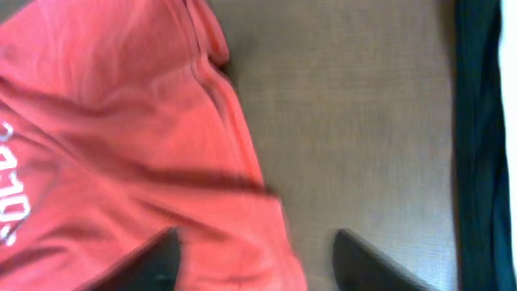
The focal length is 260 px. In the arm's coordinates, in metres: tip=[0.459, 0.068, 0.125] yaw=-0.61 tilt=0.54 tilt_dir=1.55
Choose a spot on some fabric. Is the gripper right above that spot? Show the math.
Fabric: at (481, 168)
Spot straight below the gripper: (306, 188)
Offset right in the image ≈ 0.117 m
Offset up in the image ≈ 0.021 m
Image right, in the arm's axes = (cos(yaw), sin(yaw)) = (cos(-0.61), sin(-0.61)) = (0.820, -0.573)
Image up, in the arm's axes = (-sin(yaw), cos(yaw)) = (0.573, 0.820)
Move = offset right × image right + offset up × image up = 0.117 × (0.820, -0.573) + 0.021 × (0.573, 0.820) = (0.108, -0.050) m
Goal = tip + move = (0.459, 0.068) + (0.108, -0.050) = (0.567, 0.018) m
Distance to move = √(0.108² + (-0.050)²) = 0.119 m
Lined up (within 0.02 m)? 0.119 ≥ 0.02, so no
